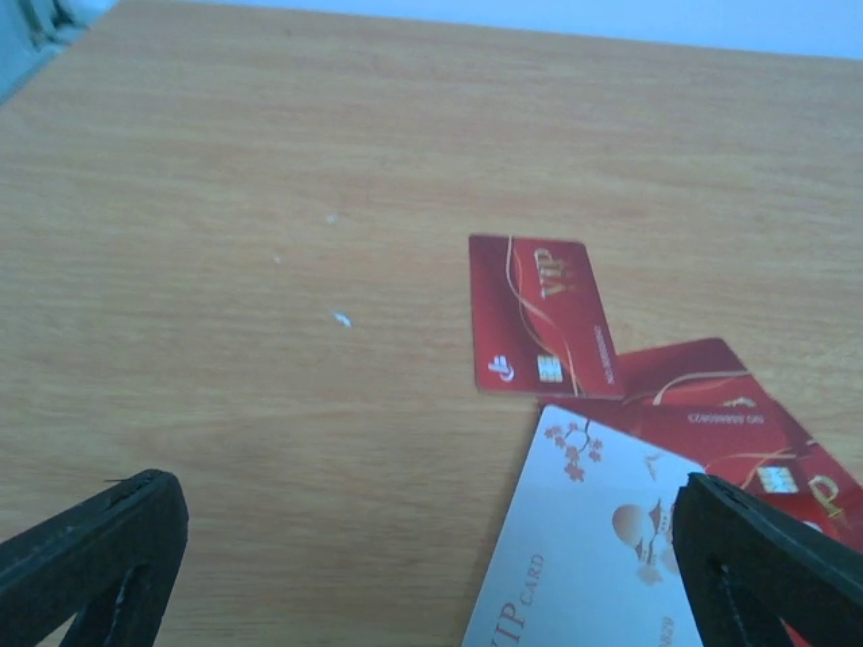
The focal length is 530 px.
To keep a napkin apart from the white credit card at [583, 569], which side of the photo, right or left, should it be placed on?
Left
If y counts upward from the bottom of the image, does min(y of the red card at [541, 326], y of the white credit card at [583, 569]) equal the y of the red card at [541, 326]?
No
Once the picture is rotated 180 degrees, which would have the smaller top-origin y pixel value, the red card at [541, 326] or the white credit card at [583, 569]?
The white credit card
